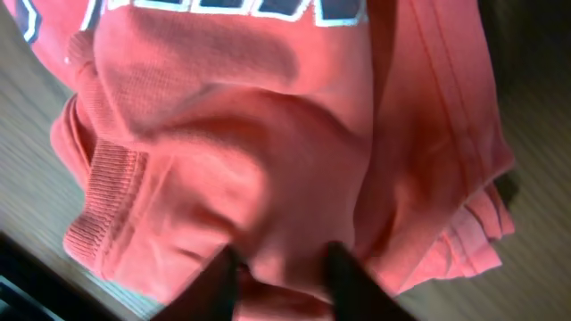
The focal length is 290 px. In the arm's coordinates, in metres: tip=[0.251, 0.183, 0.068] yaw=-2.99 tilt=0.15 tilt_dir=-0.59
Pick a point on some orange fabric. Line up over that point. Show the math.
Orange fabric: pixel (268, 134)
Going straight down, the gripper lands at: (282, 265)
Error right in the image ≈ -0.003 m
Error up in the image ≈ 0.044 m
Image right, in the arm's axes = (cos(yaw), sin(yaw)) = (cos(-2.99), sin(-2.99)) = (-0.989, -0.151)
Image up, in the arm's axes = (-sin(yaw), cos(yaw)) = (0.151, -0.989)
Move = error right × image right + error up × image up = -0.003 × (-0.989, -0.151) + 0.044 × (0.151, -0.989) = (0.010, -0.043) m
New position = tip + move = (0.251, 0.183) + (0.010, -0.043) = (0.261, 0.140) m
Distance to move = √(0.010² + (-0.043)²) = 0.044 m
Lined up to begin with (within 0.02 m)? 0.044 ≥ 0.02, so no
